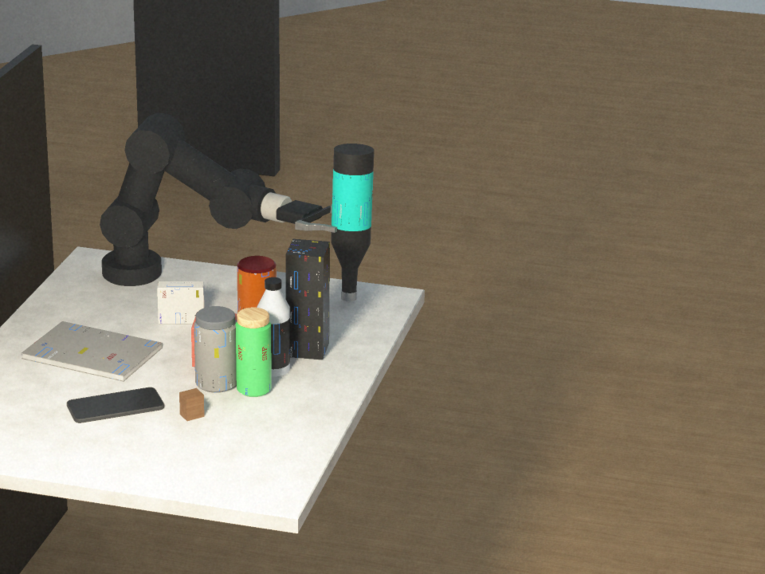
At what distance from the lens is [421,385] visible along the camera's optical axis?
5.043 m

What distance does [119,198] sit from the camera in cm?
398.9

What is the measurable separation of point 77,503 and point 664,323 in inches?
66.71

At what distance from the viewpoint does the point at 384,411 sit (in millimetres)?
4919

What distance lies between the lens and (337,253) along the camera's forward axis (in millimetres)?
3923

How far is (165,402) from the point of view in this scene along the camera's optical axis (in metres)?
3.603

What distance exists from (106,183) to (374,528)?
6.824 feet

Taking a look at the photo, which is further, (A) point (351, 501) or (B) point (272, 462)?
(A) point (351, 501)

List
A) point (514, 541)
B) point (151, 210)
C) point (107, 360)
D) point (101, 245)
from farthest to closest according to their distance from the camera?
point (101, 245)
point (514, 541)
point (151, 210)
point (107, 360)

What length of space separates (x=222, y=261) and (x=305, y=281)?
6.588 ft

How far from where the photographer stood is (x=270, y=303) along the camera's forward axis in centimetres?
364.3

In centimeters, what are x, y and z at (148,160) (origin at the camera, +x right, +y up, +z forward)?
(-44.5, 24.0, 390.8)

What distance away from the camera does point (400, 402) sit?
496.0 cm

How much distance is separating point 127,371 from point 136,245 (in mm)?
409

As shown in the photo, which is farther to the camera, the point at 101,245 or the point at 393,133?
the point at 393,133

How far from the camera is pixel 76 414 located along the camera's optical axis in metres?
3.541

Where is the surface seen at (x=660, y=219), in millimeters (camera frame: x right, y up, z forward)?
(811, 197, 5999)
